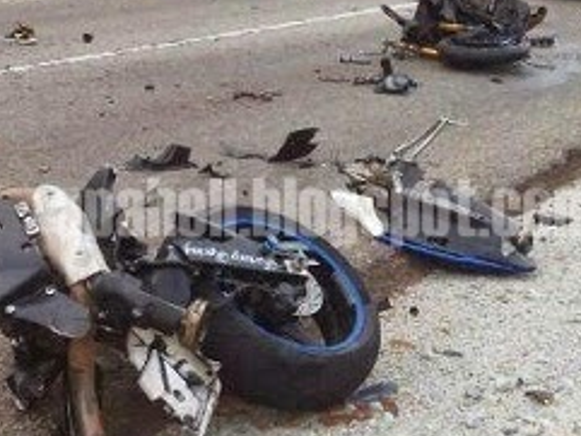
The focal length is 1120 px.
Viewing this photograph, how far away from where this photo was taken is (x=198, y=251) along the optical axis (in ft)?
10.8

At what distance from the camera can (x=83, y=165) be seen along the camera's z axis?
6.09 m

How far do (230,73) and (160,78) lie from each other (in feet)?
1.90

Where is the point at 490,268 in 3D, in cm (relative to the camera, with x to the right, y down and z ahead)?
(83, 21, 463)

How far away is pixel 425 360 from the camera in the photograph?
3824 millimetres

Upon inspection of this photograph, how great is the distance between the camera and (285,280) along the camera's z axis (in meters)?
3.48

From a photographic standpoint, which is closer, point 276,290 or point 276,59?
point 276,290

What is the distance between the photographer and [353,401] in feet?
11.5

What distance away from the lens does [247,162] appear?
623 centimetres

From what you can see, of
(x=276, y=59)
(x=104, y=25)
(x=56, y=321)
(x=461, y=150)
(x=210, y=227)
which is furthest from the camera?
(x=104, y=25)

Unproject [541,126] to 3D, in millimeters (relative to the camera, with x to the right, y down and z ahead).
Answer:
(1613, -589, 7139)

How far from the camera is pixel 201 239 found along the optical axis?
339cm

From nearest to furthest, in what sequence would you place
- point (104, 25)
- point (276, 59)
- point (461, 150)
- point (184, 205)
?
point (184, 205), point (461, 150), point (276, 59), point (104, 25)

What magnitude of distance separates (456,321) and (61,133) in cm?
340

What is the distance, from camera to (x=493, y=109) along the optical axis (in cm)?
764

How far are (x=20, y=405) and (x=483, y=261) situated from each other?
209cm

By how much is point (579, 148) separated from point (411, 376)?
3.38 metres

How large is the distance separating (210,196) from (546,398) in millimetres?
2580

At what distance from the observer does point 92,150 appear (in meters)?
6.38

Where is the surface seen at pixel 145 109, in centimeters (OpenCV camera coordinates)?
(-95, -72, 741)

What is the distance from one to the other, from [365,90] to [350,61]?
1.10 meters

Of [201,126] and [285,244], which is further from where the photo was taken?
[201,126]

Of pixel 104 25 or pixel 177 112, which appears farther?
pixel 104 25
